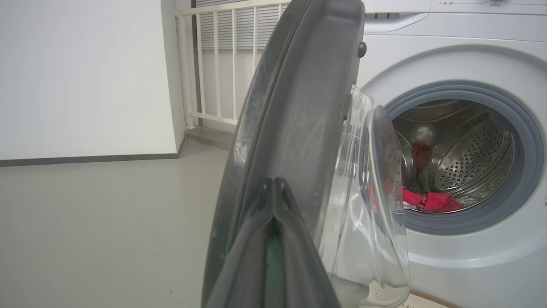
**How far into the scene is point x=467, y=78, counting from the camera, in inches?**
Somewhere near 14 in.

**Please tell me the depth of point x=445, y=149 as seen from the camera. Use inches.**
Roughly 27 in.

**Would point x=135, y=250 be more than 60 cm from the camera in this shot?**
Yes.

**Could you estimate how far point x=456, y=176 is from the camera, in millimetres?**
Roughly 679 mm.

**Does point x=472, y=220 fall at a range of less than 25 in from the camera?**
Yes.

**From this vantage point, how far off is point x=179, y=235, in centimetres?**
I'd say 80 cm.

